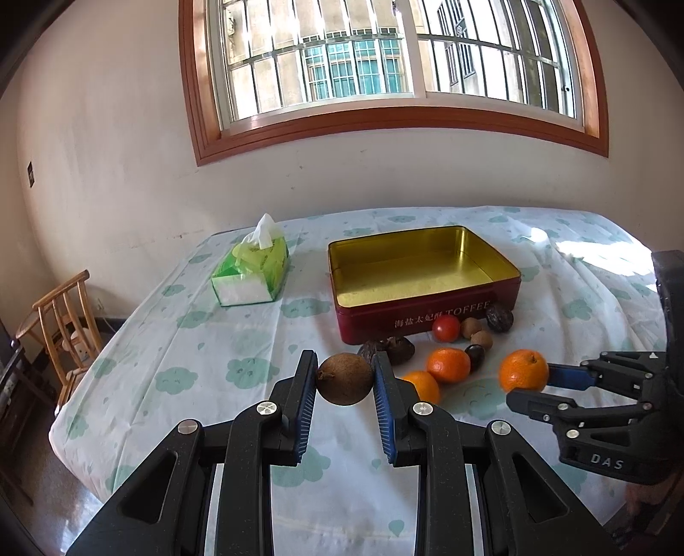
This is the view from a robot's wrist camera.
Could you check which is nearer to the camera, the spot at (422,252) or the spot at (224,158)?

The spot at (422,252)

Could you check which is nearer to the camera, the spot at (288,338) or the spot at (302,75)?

The spot at (288,338)

Could you check which is nearer to the camera, the spot at (260,372) or the spot at (456,154)?

The spot at (260,372)

